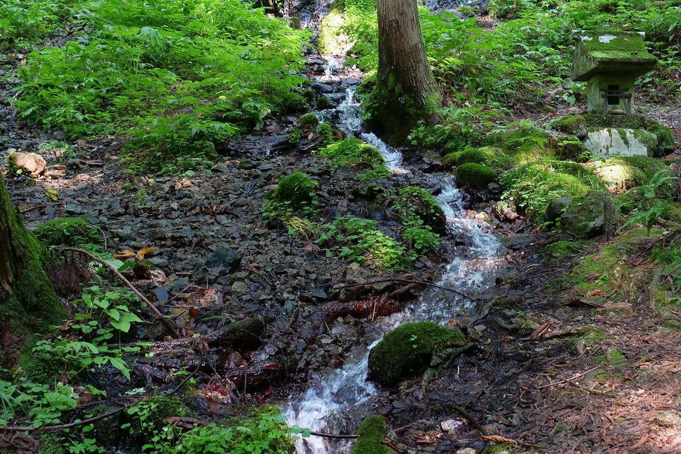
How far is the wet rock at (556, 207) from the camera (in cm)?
525.8
